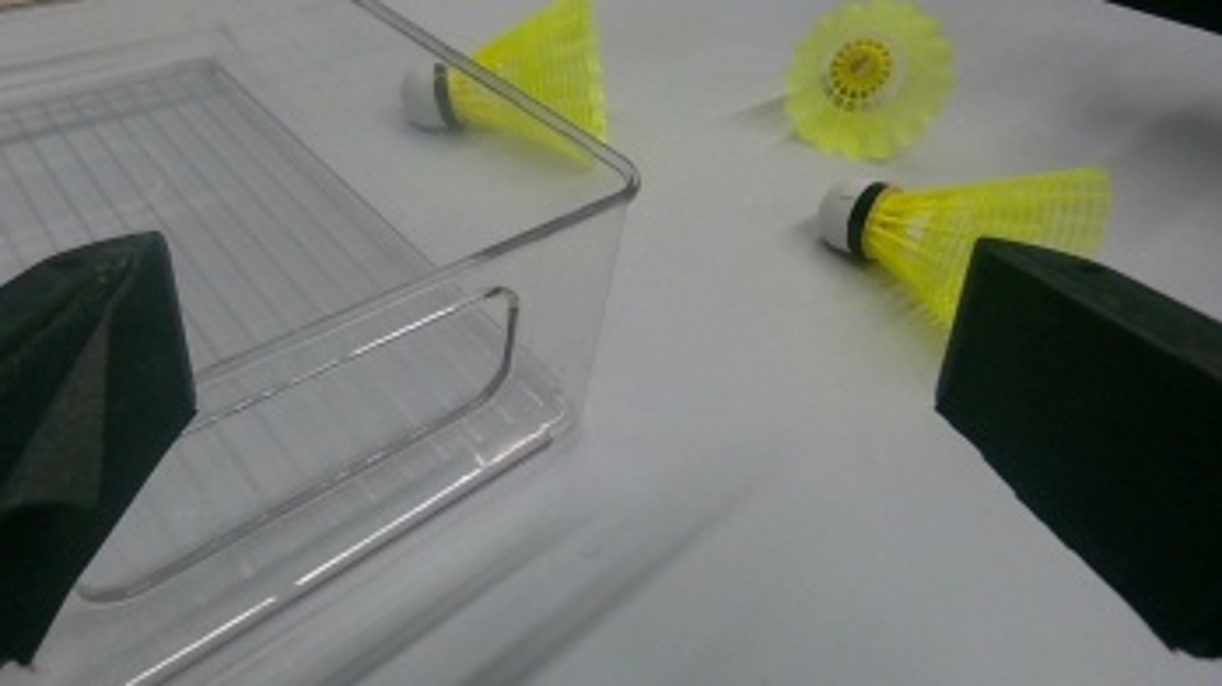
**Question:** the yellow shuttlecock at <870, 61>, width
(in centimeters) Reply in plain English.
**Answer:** About 6.2cm across.

